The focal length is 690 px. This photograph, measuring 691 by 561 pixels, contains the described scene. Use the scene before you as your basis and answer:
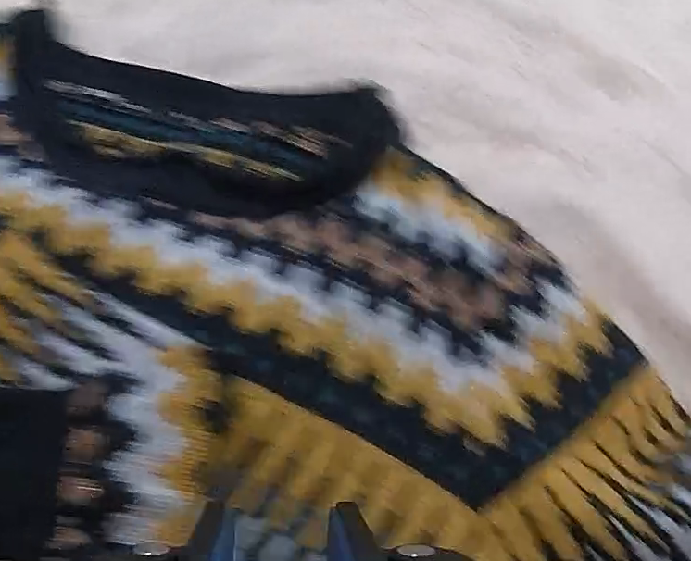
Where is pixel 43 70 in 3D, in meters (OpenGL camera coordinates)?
(-0.132, 0.098, -0.280)

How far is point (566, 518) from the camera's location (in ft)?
0.67

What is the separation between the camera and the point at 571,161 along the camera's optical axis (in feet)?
1.02

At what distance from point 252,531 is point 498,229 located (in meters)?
0.15

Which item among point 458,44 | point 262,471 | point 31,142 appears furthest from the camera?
point 458,44

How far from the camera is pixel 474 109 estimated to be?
319 millimetres

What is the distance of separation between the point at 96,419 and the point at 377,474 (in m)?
0.09

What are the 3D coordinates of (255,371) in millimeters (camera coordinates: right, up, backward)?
(-28, -28, -211)

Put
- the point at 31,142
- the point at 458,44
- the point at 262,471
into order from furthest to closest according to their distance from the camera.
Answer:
the point at 458,44, the point at 31,142, the point at 262,471

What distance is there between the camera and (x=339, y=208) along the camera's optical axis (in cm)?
26.0

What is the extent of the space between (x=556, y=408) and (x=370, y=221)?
0.315ft

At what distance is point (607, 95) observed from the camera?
0.35 meters

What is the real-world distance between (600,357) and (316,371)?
4.33 inches

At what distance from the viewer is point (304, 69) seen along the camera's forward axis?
0.32m

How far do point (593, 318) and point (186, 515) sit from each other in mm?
169

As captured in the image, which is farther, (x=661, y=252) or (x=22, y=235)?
(x=661, y=252)

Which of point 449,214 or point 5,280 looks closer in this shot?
point 5,280

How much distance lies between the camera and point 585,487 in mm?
211

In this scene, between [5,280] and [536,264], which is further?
[536,264]

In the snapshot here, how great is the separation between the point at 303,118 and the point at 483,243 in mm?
94

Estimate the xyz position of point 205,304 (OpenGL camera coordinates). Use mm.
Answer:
(-46, -7, -223)

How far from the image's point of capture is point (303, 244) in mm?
246

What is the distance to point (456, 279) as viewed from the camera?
0.25 metres
